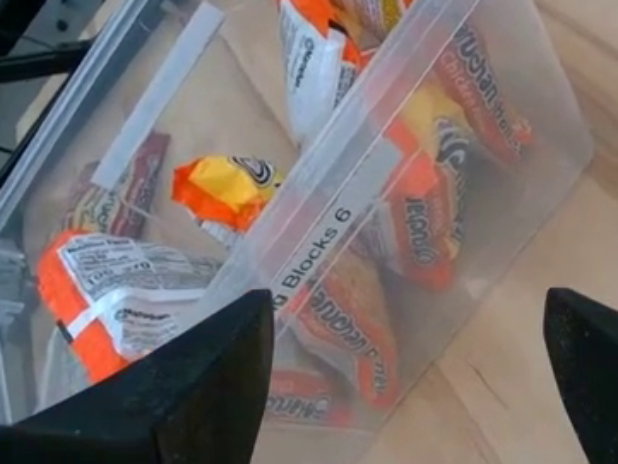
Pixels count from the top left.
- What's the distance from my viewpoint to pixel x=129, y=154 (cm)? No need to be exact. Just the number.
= 30
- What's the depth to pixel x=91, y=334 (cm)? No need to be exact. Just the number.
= 22
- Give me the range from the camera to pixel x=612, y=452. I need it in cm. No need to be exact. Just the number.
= 8
